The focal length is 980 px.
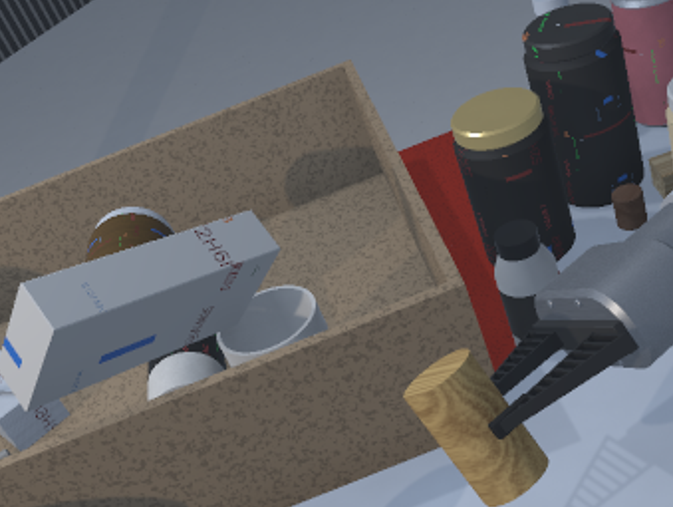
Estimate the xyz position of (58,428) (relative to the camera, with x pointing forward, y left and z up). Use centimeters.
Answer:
(82.8, 22.9, -14.5)

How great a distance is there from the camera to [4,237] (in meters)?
0.96

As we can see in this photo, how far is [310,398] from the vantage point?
2.034 feet

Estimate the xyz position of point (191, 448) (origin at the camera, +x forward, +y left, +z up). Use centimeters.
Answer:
(62.4, 9.1, -12.3)

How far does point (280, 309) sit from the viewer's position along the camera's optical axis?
745 millimetres

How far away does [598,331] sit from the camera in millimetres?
515

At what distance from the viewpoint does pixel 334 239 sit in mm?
920

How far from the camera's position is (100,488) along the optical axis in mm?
628

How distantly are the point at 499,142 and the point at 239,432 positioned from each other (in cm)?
27.9

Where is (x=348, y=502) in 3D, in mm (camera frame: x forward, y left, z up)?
(650, -8, -166)

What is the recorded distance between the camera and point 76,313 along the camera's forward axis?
567mm

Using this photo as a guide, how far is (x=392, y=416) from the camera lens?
2.094ft

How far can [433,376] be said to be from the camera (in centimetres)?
52.2

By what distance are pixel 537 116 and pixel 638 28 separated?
187 millimetres
